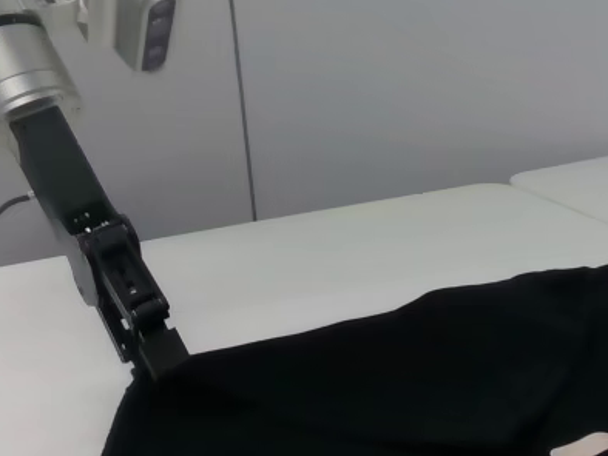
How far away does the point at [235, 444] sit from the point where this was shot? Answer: Roughly 44.4 centimeters
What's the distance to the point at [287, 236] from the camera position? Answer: Roughly 76.1 centimeters
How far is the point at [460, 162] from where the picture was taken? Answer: Roughly 91.7 centimeters
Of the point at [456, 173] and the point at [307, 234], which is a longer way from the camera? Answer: The point at [456, 173]
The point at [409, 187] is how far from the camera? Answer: Roughly 91.7 centimeters
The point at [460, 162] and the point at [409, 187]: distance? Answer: Roughly 5.7 centimeters
